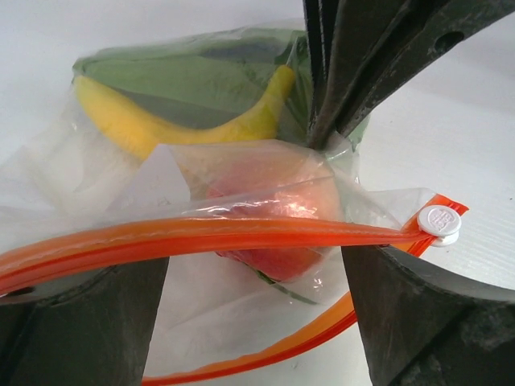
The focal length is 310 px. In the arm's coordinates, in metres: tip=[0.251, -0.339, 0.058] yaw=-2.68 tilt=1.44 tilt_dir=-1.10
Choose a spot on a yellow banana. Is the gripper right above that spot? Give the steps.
Yellow banana: at (137, 130)
Going straight down, the gripper lands at: (260, 264)
Gap right in the image ≈ -0.082 m
Gap up in the image ≈ 0.085 m
Image right, in the arm's axes = (cos(yaw), sin(yaw)) = (cos(-2.68), sin(-2.68)) = (-0.895, -0.445)
Image up, in the arm's axes = (-sin(yaw), cos(yaw)) = (0.445, -0.895)
Move = gap right × image right + gap up × image up = -0.082 × (-0.895, -0.445) + 0.085 × (0.445, -0.895) = (0.111, -0.040) m
Goal = tip + move = (0.251, -0.339) + (0.111, -0.040) = (0.362, -0.379) m
Distance to move = √(0.111² + (-0.040)²) = 0.118 m
Lined up (within 0.02 m)? 0.118 ≥ 0.02, so no
